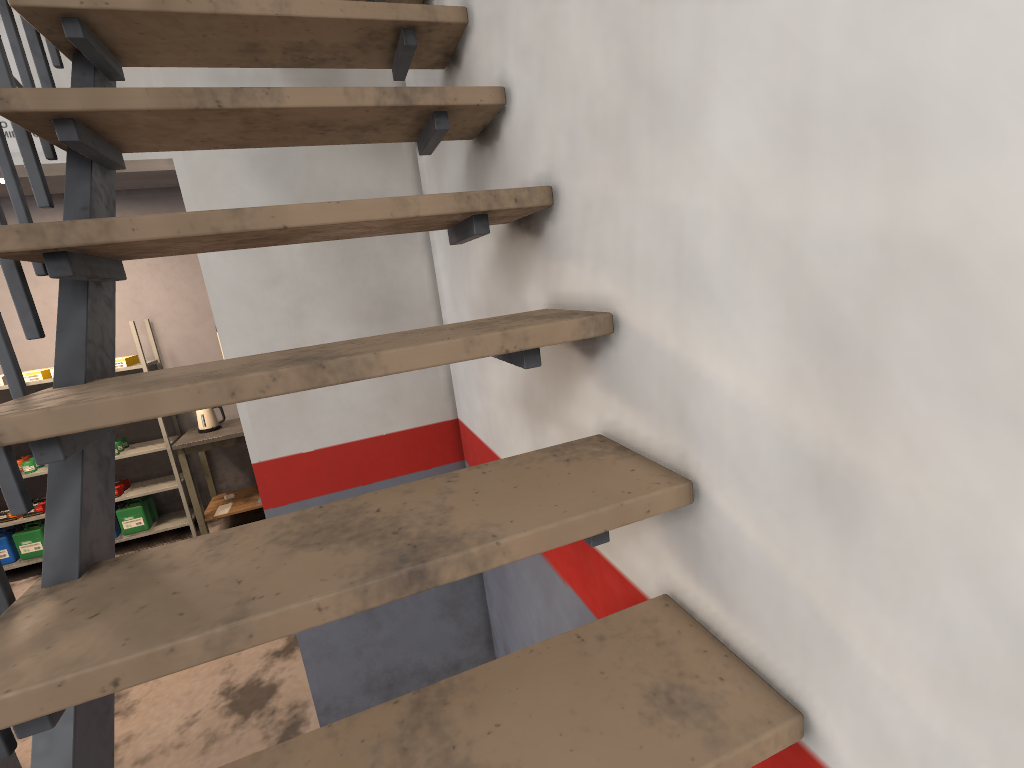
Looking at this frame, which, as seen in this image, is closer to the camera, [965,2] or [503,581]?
[965,2]

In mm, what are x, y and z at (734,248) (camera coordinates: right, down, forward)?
(238, -145, 527)

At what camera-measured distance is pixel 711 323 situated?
0.581 meters

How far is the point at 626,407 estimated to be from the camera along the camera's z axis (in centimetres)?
79.7

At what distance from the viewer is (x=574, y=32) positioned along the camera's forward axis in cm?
73.0

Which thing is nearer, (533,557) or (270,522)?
(270,522)

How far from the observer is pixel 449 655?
2.269m

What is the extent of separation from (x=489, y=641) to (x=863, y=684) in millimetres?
2116

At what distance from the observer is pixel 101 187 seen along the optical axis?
92.4 centimetres

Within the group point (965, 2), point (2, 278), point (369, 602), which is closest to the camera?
point (965, 2)

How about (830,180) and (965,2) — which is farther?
(830,180)

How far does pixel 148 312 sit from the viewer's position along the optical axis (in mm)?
4233

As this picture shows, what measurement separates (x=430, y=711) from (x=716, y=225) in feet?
2.228

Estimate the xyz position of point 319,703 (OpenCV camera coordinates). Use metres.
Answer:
(-0.816, 1.355, 2.091)

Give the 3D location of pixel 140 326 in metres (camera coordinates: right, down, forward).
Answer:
(-3.186, -0.493, 4.230)

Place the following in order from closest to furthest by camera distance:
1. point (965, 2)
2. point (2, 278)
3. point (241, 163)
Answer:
point (965, 2) < point (241, 163) < point (2, 278)

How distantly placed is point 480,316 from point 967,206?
1220mm

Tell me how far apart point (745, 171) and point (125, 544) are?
555.4 cm

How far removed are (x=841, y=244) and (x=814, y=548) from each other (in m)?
0.301

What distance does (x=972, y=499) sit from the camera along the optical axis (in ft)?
1.194

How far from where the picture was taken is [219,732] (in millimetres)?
2295

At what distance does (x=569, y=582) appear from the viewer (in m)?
1.203

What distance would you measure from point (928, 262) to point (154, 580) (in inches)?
32.73
